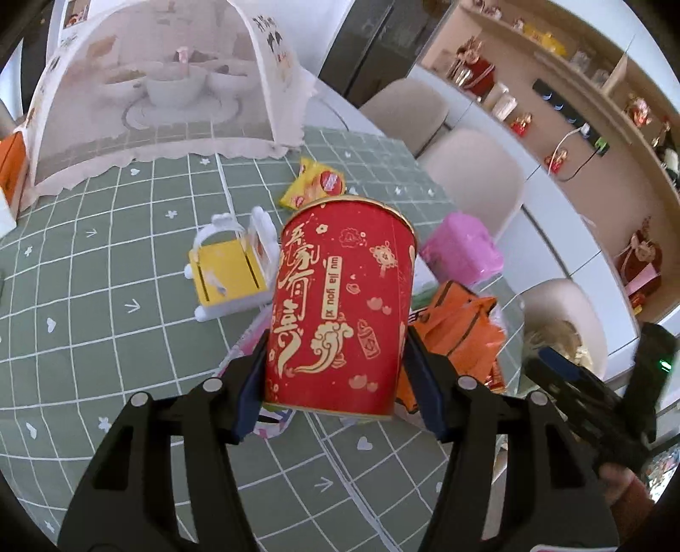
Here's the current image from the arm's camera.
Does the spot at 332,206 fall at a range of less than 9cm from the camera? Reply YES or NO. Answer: NO.
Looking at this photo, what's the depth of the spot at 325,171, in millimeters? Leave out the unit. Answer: 338
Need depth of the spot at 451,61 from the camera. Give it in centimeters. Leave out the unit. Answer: 96
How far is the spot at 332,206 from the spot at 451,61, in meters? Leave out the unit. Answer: 1.51
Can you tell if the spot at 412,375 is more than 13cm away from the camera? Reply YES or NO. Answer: NO.
